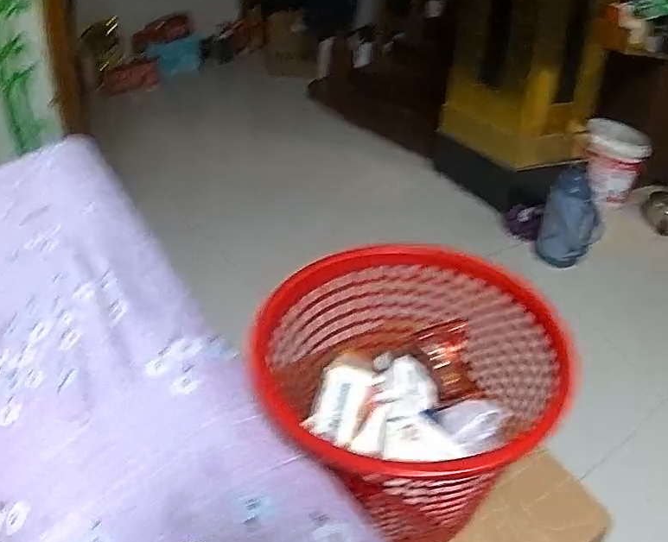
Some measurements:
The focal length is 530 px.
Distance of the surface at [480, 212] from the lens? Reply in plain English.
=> The distance between the lens and the surface at [480, 212] is 2068 millimeters.
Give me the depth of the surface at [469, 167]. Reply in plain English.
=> Relative to the camera, the surface at [469, 167] sits at a depth of 2141 millimeters.
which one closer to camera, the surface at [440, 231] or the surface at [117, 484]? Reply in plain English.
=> Comparing the surface at [440, 231] with the surface at [117, 484], the nearer to the camera is the surface at [117, 484].
